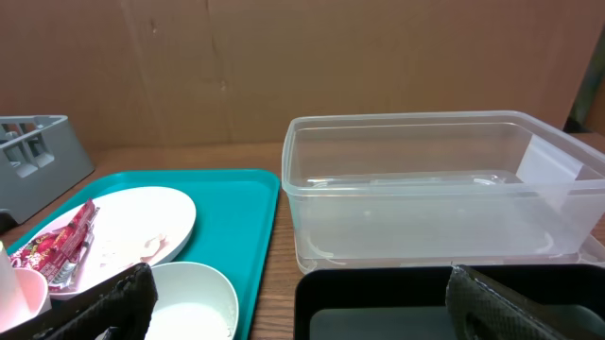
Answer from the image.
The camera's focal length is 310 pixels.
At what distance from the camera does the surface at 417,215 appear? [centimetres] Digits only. 28.0
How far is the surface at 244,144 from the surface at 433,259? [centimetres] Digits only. 43.0
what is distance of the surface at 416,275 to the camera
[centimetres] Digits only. 26.2
